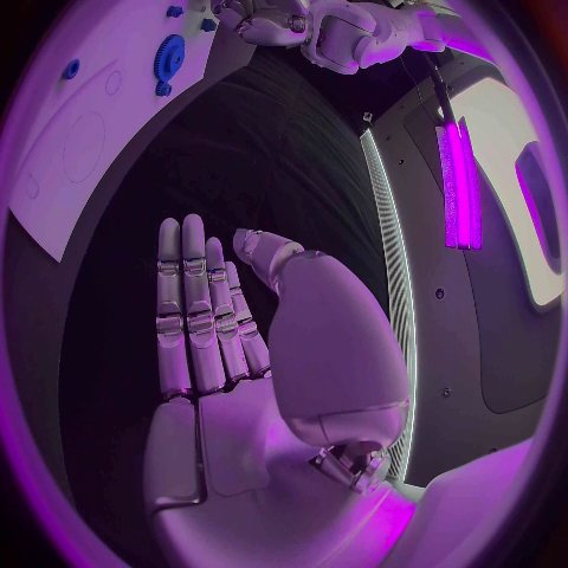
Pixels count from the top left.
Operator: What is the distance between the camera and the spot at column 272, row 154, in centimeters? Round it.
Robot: 79 centimeters.
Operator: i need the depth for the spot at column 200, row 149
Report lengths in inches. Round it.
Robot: 22 inches from the camera.
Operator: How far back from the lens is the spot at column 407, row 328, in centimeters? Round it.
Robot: 101 centimeters.
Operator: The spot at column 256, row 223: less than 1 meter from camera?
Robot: yes
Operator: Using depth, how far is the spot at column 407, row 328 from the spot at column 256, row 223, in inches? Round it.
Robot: They're about 50 inches apart.
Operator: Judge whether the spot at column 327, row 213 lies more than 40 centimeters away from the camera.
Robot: yes
